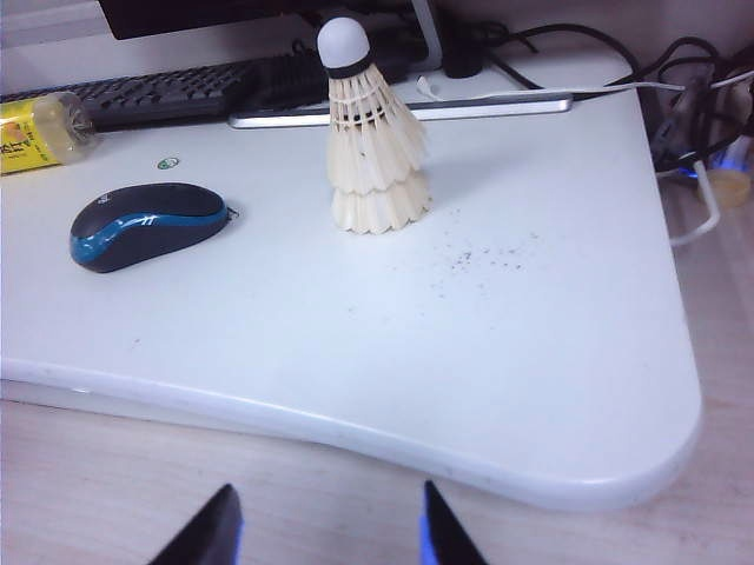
How far sideways must you move the gripper to be aligned with the mouse @ (x=134, y=224)? (Unit: mm) Return JSON. Use signs: + is right.
Answer:
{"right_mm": -147}
Along the approach vector, what's the offset from the TCP to the mouse @ (x=134, y=224)? (Unit: mm) Return JSON.
Answer:
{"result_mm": 231}
